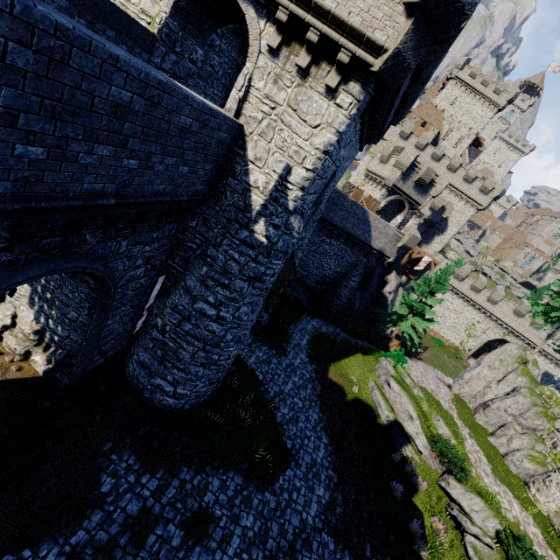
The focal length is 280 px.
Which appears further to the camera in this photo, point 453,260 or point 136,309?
point 453,260

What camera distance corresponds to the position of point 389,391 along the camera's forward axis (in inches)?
789

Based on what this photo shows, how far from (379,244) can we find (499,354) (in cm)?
1437

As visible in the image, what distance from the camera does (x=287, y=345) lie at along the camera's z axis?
2053 cm

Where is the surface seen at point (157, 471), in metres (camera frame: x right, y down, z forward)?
(-4.37, 6.80, 9.95)

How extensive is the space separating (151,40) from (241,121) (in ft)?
11.5

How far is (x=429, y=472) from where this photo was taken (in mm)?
16250

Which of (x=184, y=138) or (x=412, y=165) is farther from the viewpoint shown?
(x=412, y=165)

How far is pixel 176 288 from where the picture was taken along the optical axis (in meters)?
11.1

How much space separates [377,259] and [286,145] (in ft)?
74.0

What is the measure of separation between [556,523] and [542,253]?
3169 inches

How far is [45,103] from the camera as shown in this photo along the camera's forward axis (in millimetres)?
3746

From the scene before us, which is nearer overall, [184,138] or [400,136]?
[184,138]

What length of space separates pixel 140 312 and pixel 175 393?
3.75 m

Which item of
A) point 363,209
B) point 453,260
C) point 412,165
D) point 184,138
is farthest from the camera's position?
point 453,260

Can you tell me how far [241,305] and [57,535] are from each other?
318 inches

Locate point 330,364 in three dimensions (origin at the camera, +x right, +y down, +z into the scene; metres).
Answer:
(3.89, 6.52, 21.62)

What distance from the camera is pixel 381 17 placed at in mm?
6812

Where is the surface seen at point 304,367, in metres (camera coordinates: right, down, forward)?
(1.67, 6.08, 19.38)

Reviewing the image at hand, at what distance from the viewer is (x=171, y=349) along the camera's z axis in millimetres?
11172

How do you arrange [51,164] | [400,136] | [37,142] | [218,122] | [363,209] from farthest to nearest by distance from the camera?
[400,136] → [363,209] → [218,122] → [51,164] → [37,142]

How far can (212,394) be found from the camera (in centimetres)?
1323

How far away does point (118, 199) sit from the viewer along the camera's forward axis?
596 centimetres
